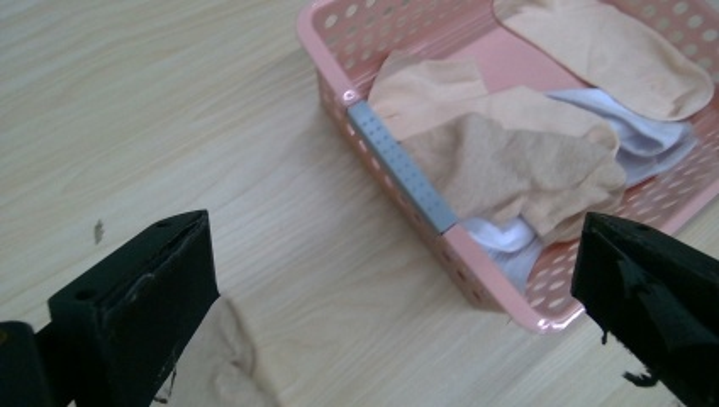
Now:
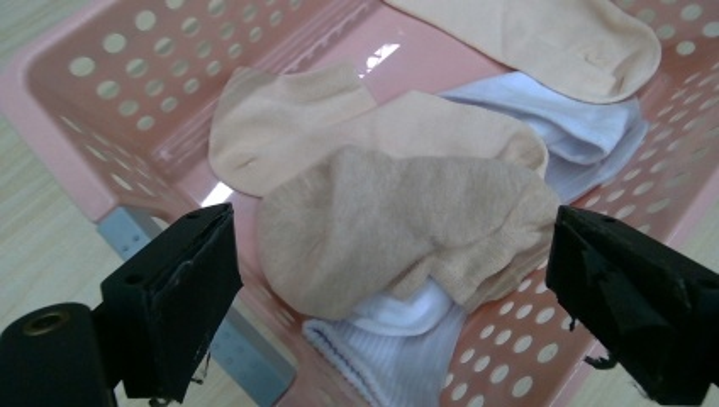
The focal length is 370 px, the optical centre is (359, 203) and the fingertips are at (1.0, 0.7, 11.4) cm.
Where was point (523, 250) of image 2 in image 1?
[595, 203]
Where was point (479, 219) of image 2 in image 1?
[565, 174]
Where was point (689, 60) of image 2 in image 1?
out of view
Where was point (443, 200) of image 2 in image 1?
[541, 158]
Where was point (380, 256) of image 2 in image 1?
[493, 186]
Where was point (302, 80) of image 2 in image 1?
[439, 66]
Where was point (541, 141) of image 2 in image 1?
[616, 134]
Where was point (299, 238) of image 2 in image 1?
[428, 170]
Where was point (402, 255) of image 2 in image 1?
[508, 187]
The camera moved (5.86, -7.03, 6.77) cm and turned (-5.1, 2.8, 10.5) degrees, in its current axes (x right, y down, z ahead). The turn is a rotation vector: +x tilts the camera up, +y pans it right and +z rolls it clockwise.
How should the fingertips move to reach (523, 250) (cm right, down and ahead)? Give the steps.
Same point in image 1: (595, 203)
Lens distortion: small
With the camera's turn undone = (595, 203) rotated by (5.1, -2.8, -10.5) degrees = (566, 130)
Parallax in y = 130 − 250 = -120 px
Pixels from centre = 130 − 203 = -73 px
Depth = (focal length × move down − pixels from centre × move ahead) / parallax = (370 × (-7.03) − (-73) × 6.77) / (-120) = (-2601.1 − (-494.21)) / (-120) = -2106.89 / (-120) = 17.6 cm
Right of the camera = (x − centre x) × depth / focal length = (523 − 359) × 17.6 / 370 = 7.8 cm
Down from the camera = (y − centre y) × depth / focal length = (250 − 203) × 17.6 / 370 = 2.2 cm
From the fingertips = (right, down, depth) − fingertips = (7.8, 2.2, 17.6) − (1.0, 0.7, 11.4) = (6.8, 1.5, 6.2) cm
Would the fingertips close on that exact spot? no
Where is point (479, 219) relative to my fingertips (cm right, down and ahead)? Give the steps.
Same point in image 1: (565, 174)
Lens distortion: small
With the camera's turn undone = (565, 174) rotated by (5.1, -2.8, -10.5) degrees = (533, 107)
Parallax in y = 107 − 219 = -112 px
Pixels from centre = 107 − 203 = -96 px
Depth = (focal length × move down − pixels from centre × move ahead) / parallax = (370 × (-7.03) − (-96) × 6.77) / (-112) = (-2601.1 − (-649.92)) / (-112) = -1951.18 / (-112) = 17.4 cm
Right of the camera = (x − centre x) × depth / focal length = (479 − 359) × 17.4 / 370 = 5.6 cm
Down from the camera = (y − centre y) × depth / focal length = (219 − 203) × 17.4 / 370 = 0.8 cm
From the fingertips = (right, down, depth) − fingertips = (5.6, 0.8, 17.4) − (1.0, 0.7, 11.4) = (4.6, 0.1, 6.0) cm
Would the fingertips close on that exact spot? no
